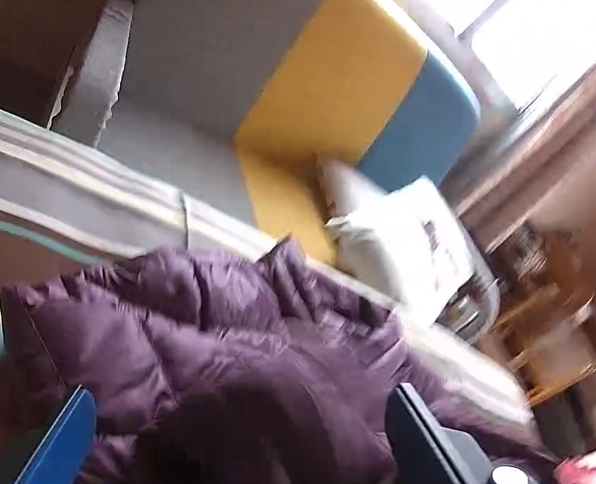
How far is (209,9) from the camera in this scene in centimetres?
85.6

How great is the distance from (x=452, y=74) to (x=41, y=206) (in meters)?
1.293

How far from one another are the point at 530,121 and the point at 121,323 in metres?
1.810

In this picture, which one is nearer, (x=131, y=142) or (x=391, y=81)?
(x=131, y=142)

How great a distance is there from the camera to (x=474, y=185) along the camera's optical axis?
5.528 feet

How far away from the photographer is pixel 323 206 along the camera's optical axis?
1.132 m

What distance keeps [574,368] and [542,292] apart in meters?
0.338

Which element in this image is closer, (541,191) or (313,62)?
(313,62)

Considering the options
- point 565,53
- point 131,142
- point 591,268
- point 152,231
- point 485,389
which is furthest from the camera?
point 591,268

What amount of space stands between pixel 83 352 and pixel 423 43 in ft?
4.110

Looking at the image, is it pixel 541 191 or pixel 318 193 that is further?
pixel 541 191

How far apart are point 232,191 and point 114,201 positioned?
0.568 m

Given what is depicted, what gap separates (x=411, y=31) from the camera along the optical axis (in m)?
1.112

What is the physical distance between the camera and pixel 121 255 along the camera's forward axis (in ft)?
0.955

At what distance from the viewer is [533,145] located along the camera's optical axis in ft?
5.099

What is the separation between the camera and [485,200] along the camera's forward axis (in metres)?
1.730

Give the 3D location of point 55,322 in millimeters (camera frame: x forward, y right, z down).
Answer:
(178, -113, 37)

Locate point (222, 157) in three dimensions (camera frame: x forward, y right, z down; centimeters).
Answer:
(96.4, -16.8, -19.3)

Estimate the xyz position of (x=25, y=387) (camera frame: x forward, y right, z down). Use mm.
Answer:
(164, -125, 67)

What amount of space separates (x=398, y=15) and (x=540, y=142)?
34.53 inches

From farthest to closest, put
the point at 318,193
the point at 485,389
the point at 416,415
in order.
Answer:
the point at 318,193, the point at 485,389, the point at 416,415

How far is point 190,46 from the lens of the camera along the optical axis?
2.913 ft

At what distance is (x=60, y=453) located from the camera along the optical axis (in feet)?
0.257
